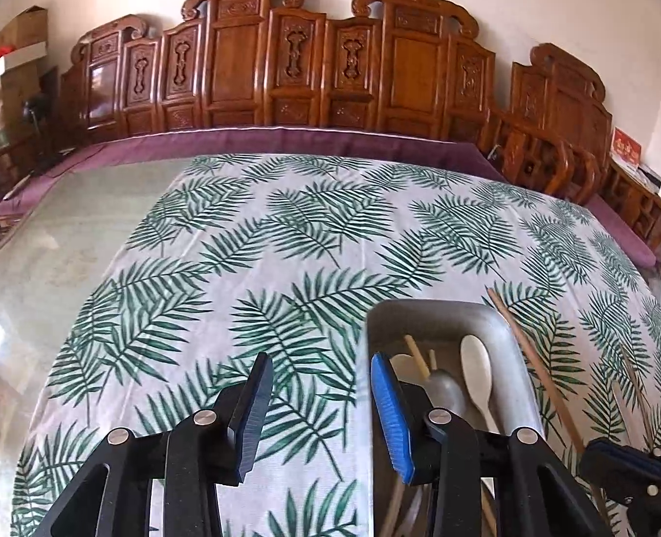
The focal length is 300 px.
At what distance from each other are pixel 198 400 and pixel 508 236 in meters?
0.453

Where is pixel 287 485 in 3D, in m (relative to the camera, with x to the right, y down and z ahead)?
(-0.028, 0.142, 0.159)

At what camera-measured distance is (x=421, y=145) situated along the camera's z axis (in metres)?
0.986

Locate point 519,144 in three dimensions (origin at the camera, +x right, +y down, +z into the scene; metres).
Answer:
(0.630, -0.421, 0.800)

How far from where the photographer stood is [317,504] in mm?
150

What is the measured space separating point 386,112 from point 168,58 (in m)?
0.958

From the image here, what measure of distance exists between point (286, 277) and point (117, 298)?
7.44 inches

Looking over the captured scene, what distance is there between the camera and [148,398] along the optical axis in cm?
19.1

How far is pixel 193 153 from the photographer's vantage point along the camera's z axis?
0.843 metres

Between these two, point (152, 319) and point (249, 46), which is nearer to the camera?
point (152, 319)

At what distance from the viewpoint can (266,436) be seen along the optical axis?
0.605 feet

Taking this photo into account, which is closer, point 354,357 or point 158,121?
point 354,357

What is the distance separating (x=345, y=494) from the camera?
0.157 meters

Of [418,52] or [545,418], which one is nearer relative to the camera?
[545,418]

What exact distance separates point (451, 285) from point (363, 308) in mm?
110

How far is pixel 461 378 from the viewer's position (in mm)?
221

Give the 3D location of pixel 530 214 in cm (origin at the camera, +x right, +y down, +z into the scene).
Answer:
(37.9, -10.8, 47.5)

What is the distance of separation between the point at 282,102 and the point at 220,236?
3.017 ft

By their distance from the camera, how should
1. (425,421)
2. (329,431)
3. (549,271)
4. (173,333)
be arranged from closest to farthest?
(425,421), (329,431), (173,333), (549,271)

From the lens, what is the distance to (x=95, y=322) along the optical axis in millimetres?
234

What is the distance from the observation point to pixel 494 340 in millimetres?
219

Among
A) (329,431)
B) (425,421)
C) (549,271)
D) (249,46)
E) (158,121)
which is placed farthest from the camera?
(158,121)

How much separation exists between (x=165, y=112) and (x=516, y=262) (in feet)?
4.431
